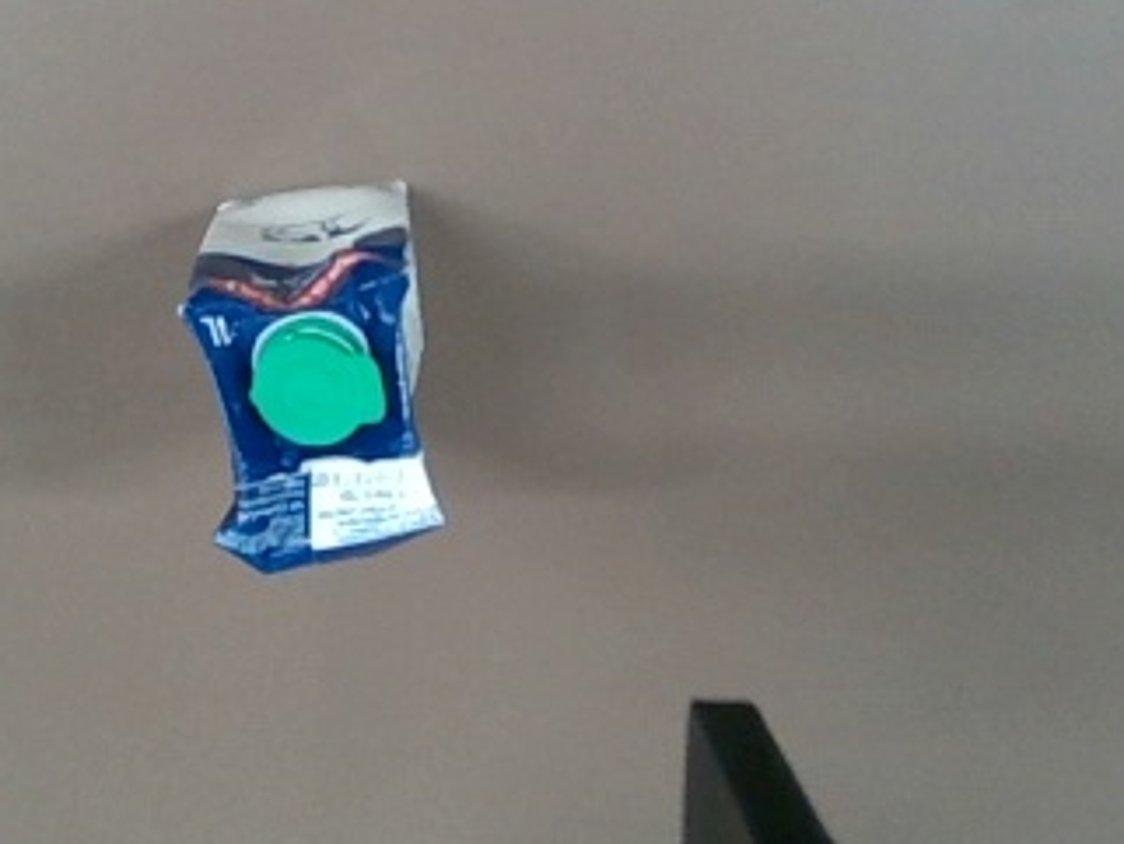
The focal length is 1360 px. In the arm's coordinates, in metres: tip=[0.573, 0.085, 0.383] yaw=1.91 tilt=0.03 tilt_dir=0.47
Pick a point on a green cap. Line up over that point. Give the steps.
Green cap: pixel (316, 383)
Where the gripper would land: (337, 371)
Offset right in the image ≈ -0.005 m
Offset up in the image ≈ -0.003 m
Image right, in the arm's axes = (cos(yaw), sin(yaw)) = (cos(1.91), sin(1.91)) = (-0.333, 0.943)
Image up, in the arm's axes = (-sin(yaw), cos(yaw)) = (-0.943, -0.333)
Move = offset right × image right + offset up × image up = -0.005 × (-0.333, 0.943) + (-0.003) × (-0.943, -0.333) = (0.004, -0.004) m
Target = tip + move = (0.573, 0.085) + (0.004, -0.004) = (0.577, 0.081) m
Length of the move = √(0.004² + (-0.004)²) = 0.006 m
Lined up before the move (within 0.02 m)? 0.006 < 0.02, so yes
